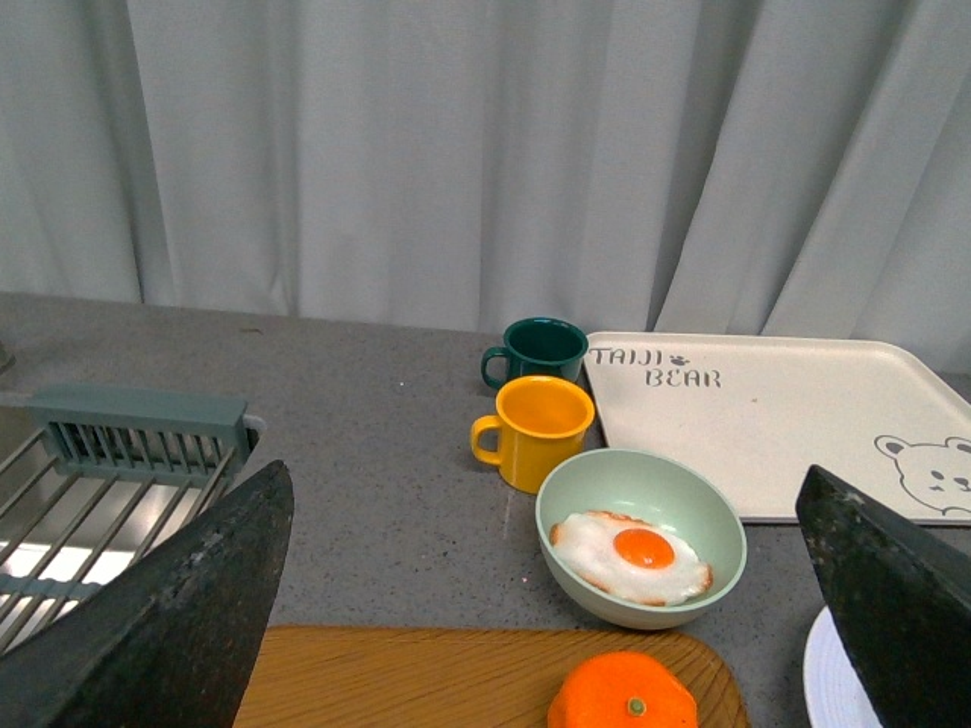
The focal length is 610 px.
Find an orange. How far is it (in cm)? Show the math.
Pixel: (622, 695)
Edges: (560, 689), (688, 689)
Apparent span = 688 - 560 = 128 px
Real span ≈ 6.1 cm
Depth = focal length * real span / apparent span = 610 * 6.1 / 128 = 29.1 cm
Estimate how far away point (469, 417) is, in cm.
56.3
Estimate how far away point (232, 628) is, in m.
0.081
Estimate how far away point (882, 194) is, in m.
0.571
